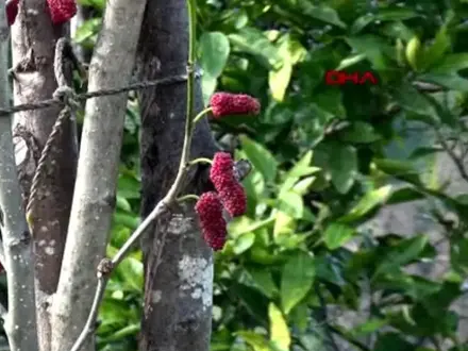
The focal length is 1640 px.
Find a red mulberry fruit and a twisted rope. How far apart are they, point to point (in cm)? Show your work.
Red mulberry fruit: at (228, 184), depth ~ 72.2 cm
Twisted rope: at (84, 95), depth ~ 77.8 cm
Offset across the image ~ 7.7 cm
Depth offset = 77.8 - 72.2 = 5.6 cm
Distance = sqrt(offset across the image**2 + depth offset**2) = sqrt(7.7**2 + 5.6**2) = 9.5 cm
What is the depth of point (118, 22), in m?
0.79
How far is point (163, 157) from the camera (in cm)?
88.7
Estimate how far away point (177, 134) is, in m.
0.88
